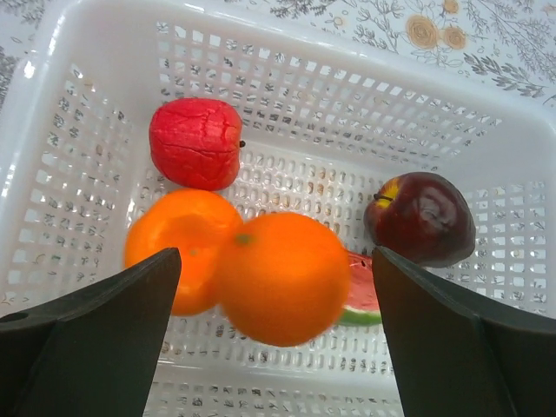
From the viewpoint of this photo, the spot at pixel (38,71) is 0.17 metres away.
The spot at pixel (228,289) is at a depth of 0.19 metres.
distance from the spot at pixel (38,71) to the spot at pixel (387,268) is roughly 0.19 metres
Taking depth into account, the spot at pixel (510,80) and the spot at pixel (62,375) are 0.47 metres apart.
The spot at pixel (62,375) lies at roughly 0.07 metres from the camera.
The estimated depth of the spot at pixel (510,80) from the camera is 0.38 metres.
